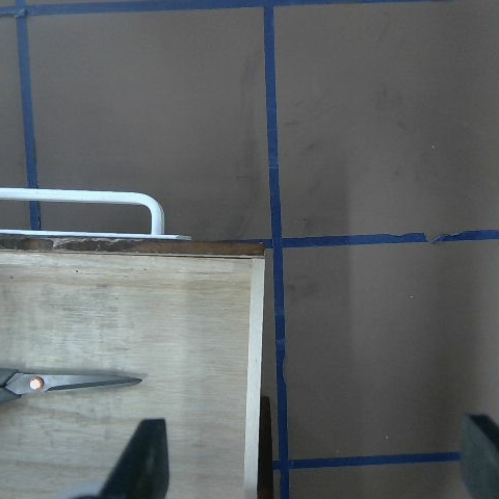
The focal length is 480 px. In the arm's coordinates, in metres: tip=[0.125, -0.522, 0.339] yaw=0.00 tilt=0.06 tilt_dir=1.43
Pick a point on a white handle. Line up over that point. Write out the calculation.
White handle: pixel (55, 194)
Where the gripper would land: (284, 293)
Gap right in the image ≈ -0.167 m
Gap up in the image ≈ 0.093 m
Image right, in the arm's axes = (cos(yaw), sin(yaw)) = (cos(0.00), sin(0.00)) = (1.000, 0.000)
Image up, in the arm's axes = (-sin(yaw), cos(yaw)) = (0.000, 1.000)
Move = gap right · image right + gap up · image up = -0.167 · (1.000, 0.000) + 0.093 · (0.000, 1.000) = (-0.167, 0.093) m
Target = tip + move = (0.125, -0.522) + (-0.167, 0.093) = (-0.042, -0.429) m
Distance to move = √((-0.167)² + 0.093²) = 0.191 m
Lined up already (within 0.02 m)? 0.191 ≥ 0.02, so no
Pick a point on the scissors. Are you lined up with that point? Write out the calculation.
Scissors: pixel (24, 384)
Where the gripper would land: (284, 293)
Gap right in the image ≈ -0.203 m
Gap up in the image ≈ -0.049 m
Image right, in the arm's axes = (cos(yaw), sin(yaw)) = (cos(0.00), sin(0.00)) = (1.000, 0.000)
Image up, in the arm's axes = (-sin(yaw), cos(yaw)) = (0.000, 1.000)
Move = gap right · image right + gap up · image up = -0.203 · (1.000, 0.000) + (-0.049) · (0.000, 1.000) = (-0.203, -0.049) m
Target = tip + move = (0.125, -0.522) + (-0.203, -0.049) = (-0.078, -0.571) m
Distance to move = √((-0.203)² + (-0.049)²) = 0.209 m
Lined up (within 0.02 m)? 0.209 ≥ 0.02, so no
